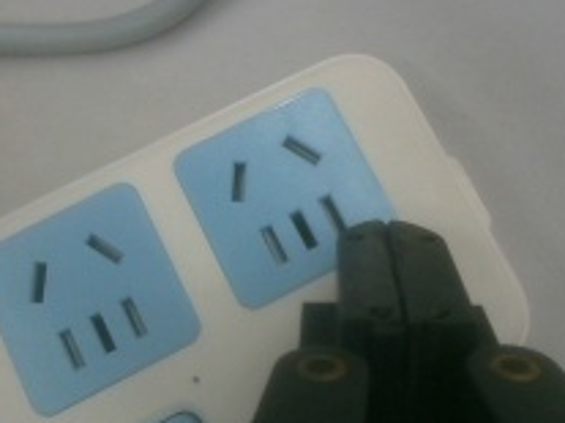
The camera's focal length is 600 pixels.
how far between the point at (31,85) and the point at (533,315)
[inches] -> My estimate is 5 inches.
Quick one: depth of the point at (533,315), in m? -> Roughly 0.14 metres.
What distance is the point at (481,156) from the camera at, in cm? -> It's 15 centimetres away.
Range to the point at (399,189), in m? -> 0.12 metres, roughly.
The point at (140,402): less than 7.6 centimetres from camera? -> No
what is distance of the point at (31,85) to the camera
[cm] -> Close to 16 centimetres.
